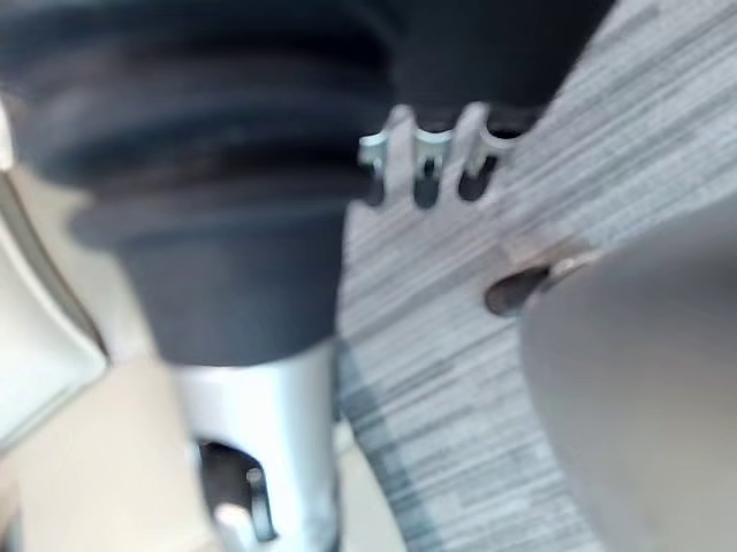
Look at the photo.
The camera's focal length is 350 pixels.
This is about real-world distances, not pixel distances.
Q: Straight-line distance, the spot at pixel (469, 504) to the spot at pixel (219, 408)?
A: 24.0 inches
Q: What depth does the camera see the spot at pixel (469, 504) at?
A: 21.5 inches
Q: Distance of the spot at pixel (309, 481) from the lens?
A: 3.1 inches
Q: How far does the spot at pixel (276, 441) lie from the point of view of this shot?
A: 2.8 inches
